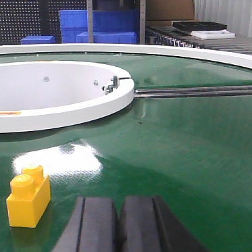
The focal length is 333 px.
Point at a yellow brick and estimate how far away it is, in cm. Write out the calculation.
Location: (28, 197)
Edges: (28, 167), (28, 227)
Size in the image = 227 − 167 = 60 px
Physical size ≈ 6.9 cm
Depth = focal length × physical size ÷ size in the image = 333 × 6.9 ÷ 60 = 38.3 cm
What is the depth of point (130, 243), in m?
0.09
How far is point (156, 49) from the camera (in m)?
1.61
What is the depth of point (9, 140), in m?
0.64
